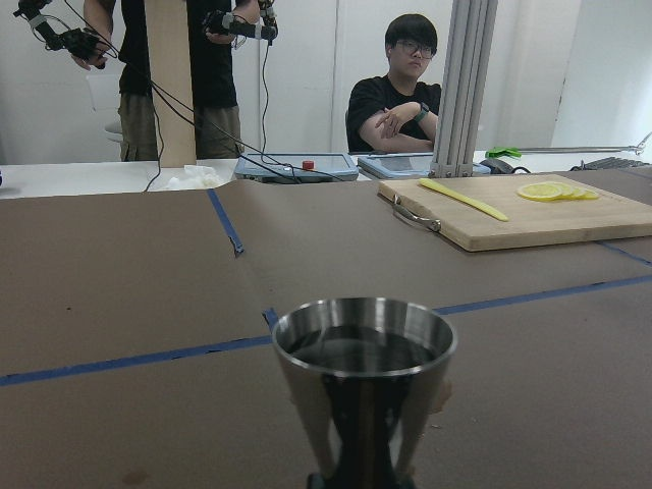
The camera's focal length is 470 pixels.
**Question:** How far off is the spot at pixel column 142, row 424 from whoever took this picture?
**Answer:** 25.5 centimeters

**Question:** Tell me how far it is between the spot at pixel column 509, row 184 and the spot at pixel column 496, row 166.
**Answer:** 62.6 centimeters

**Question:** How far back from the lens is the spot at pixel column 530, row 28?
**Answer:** 252.2 centimeters

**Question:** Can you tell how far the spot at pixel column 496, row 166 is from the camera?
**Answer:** 129.2 centimeters

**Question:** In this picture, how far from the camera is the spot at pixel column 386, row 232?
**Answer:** 54.7 centimeters

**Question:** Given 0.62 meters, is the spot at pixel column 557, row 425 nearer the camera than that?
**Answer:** Yes

